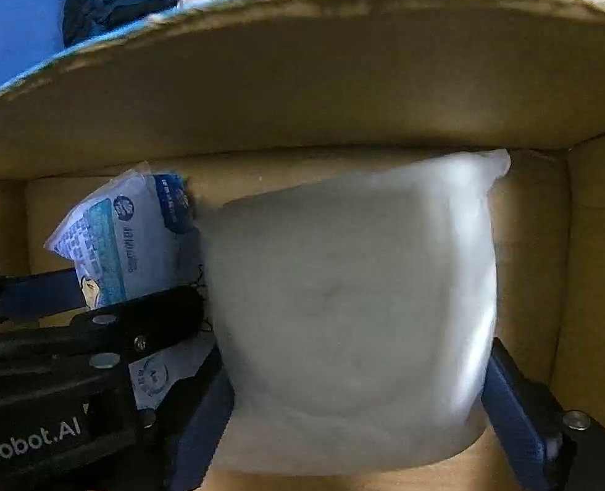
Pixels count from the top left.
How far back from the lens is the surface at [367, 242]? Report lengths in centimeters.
10.9cm
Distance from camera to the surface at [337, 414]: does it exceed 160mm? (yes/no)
No
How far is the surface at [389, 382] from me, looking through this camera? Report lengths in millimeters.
110mm
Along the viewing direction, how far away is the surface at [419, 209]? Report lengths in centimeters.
10.2cm
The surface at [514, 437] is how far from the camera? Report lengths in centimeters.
7.7cm
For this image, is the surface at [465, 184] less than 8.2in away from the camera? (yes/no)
Yes
